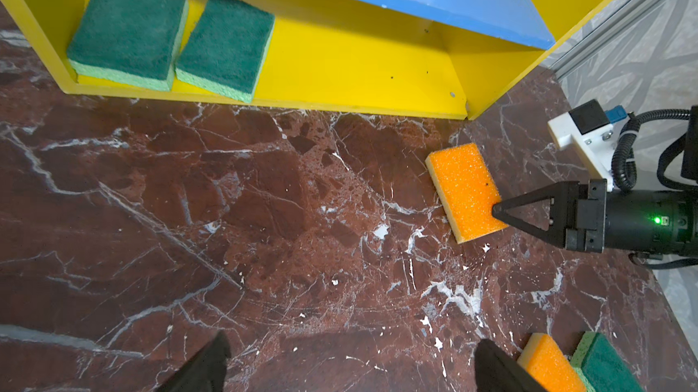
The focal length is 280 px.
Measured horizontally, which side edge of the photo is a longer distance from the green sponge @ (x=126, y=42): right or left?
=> Right
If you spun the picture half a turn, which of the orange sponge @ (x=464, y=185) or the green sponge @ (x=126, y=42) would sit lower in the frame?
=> The green sponge
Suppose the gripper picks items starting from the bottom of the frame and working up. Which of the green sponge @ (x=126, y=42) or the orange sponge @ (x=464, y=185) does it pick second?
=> The green sponge
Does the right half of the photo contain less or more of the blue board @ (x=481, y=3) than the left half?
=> More
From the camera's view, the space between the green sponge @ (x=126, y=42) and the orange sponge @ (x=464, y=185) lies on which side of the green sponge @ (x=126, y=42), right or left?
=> Right
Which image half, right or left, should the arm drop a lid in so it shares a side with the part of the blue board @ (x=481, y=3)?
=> Right
